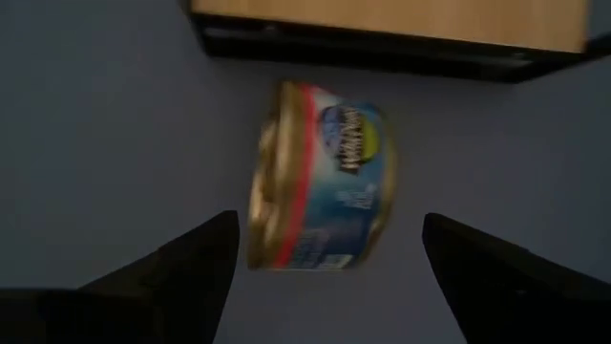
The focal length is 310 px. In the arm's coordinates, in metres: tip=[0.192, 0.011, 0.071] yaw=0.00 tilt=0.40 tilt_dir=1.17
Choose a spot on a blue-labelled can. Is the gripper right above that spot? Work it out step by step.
Blue-labelled can: pixel (320, 187)
Where the gripper would land: (333, 227)
Gap right in the picture ≈ -0.006 m
Gap up in the picture ≈ 0.015 m
Picture right, in the arm's axes = (cos(yaw), sin(yaw)) = (cos(0.00), sin(0.00)) = (1.000, 0.000)
Picture up, in the arm's axes = (-sin(yaw), cos(yaw)) = (0.000, 1.000)
Move = gap right × picture right + gap up × picture up = -0.006 × (1.000, 0.000) + 0.015 × (0.000, 1.000) = (-0.006, 0.015) m
Goal = tip + move = (0.192, 0.011) + (-0.006, 0.015) = (0.186, 0.026) m
Distance to move = √((-0.006)² + 0.015²) = 0.016 m
Lined up (within 0.02 m)? 0.016 < 0.02, so yes
